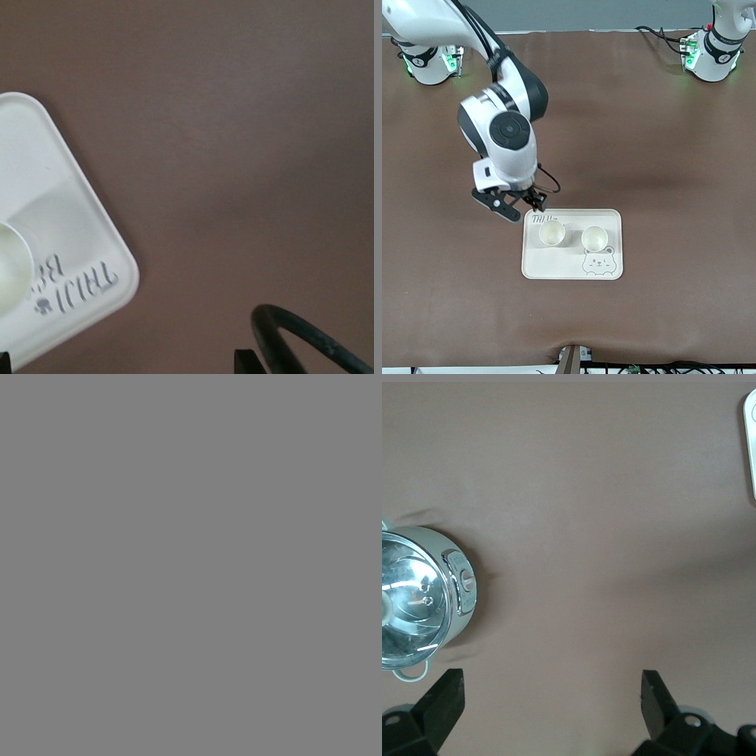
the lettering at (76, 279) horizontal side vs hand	Left
